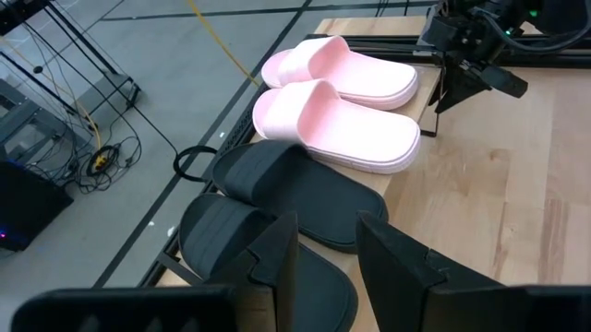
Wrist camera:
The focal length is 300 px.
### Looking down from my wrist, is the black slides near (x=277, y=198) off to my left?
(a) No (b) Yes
(b)

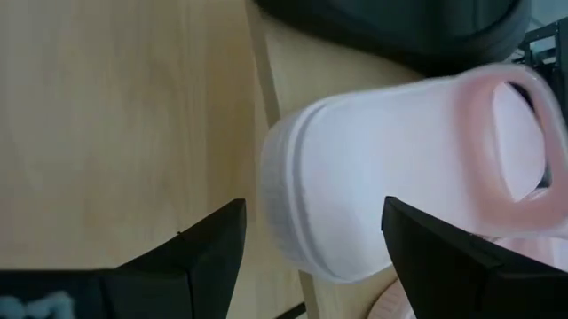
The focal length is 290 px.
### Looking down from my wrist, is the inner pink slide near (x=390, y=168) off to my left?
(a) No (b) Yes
(a)

